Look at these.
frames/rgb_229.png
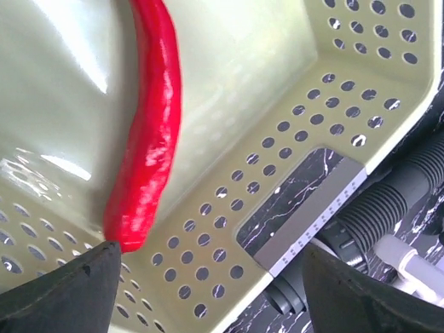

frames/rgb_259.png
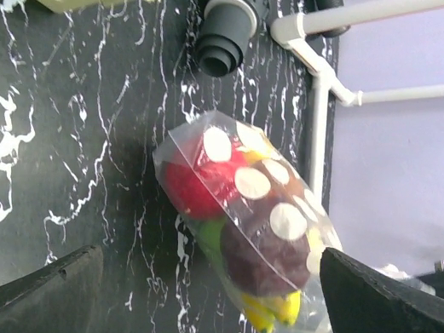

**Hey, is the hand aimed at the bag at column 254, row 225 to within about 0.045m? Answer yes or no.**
no

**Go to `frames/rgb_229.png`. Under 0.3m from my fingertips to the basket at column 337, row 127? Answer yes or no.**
yes

